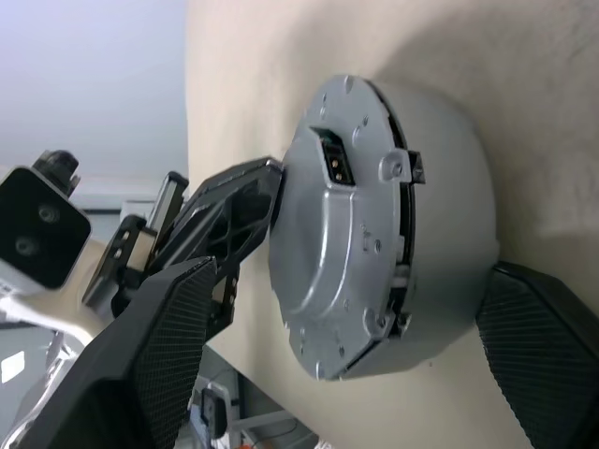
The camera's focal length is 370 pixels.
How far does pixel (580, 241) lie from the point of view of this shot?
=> around 3.1 in
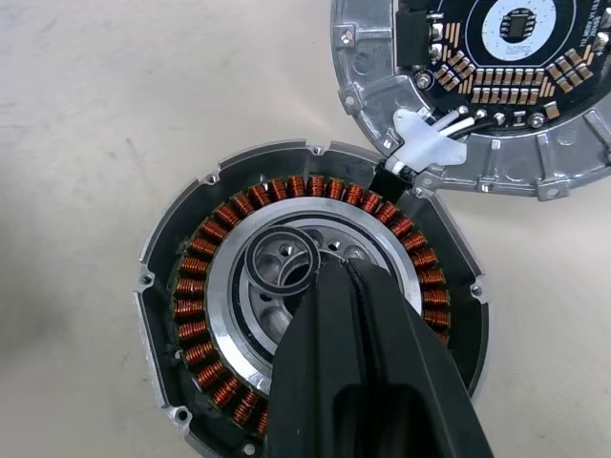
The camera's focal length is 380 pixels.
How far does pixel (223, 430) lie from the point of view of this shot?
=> around 3.5 in
